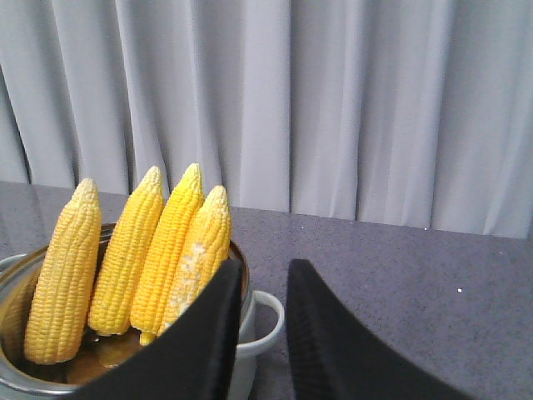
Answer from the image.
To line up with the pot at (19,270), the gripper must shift left.
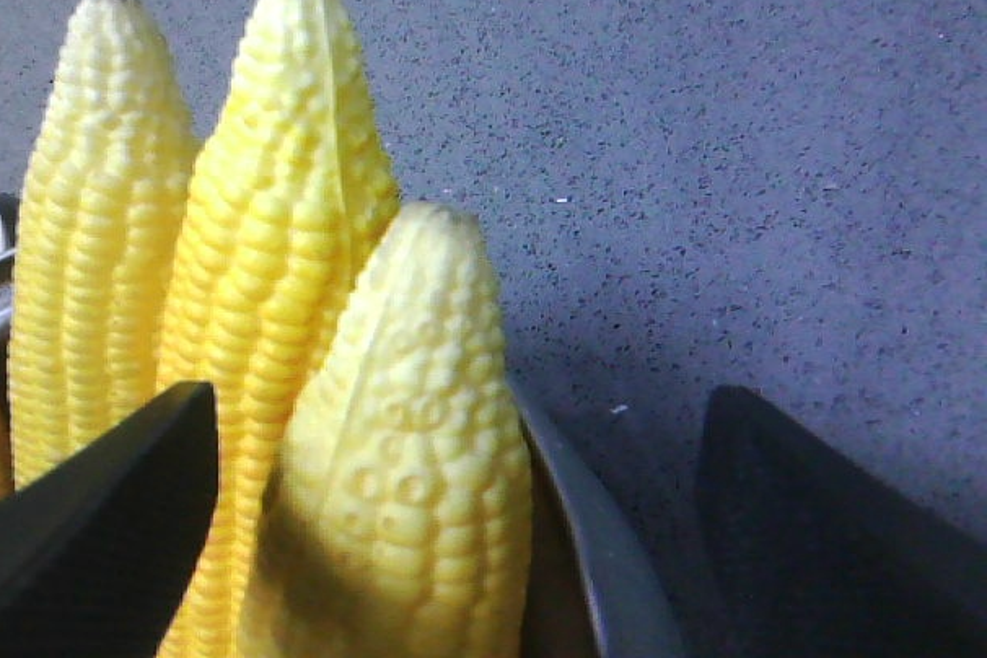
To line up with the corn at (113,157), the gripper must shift left.
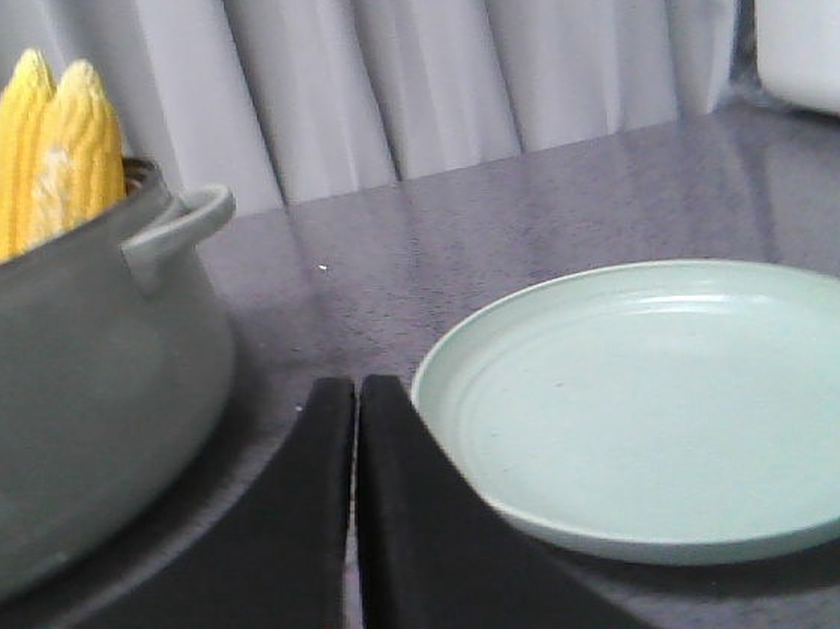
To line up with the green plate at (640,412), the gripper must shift right.
